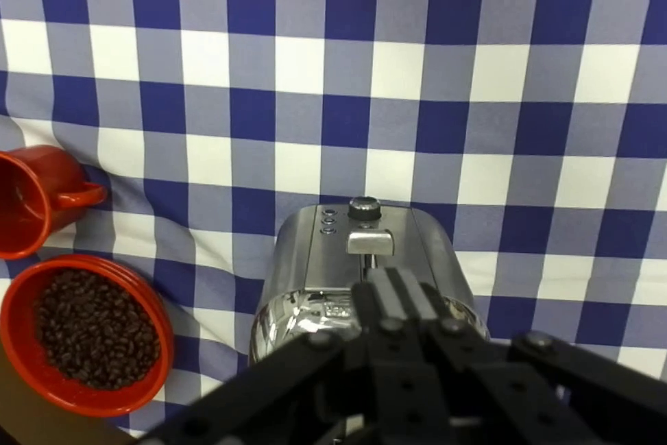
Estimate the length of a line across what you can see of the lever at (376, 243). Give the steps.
Real size ≈ 2.7 cm
Endpoints: (347, 243), (393, 243)
Size in pixels = 393 - 347 = 46 px
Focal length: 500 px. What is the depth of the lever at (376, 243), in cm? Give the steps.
Depth = focal length × real size / size in pixels = 500 × 2.7 / 46 = 29.3 cm
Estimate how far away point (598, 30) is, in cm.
38.5
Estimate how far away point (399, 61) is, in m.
0.408
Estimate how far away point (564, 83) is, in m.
0.399
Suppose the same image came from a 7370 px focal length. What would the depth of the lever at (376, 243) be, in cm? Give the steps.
Depth = focal length × real size / size in pixels = 7370 × 2.7 / 46 = 432.6 cm
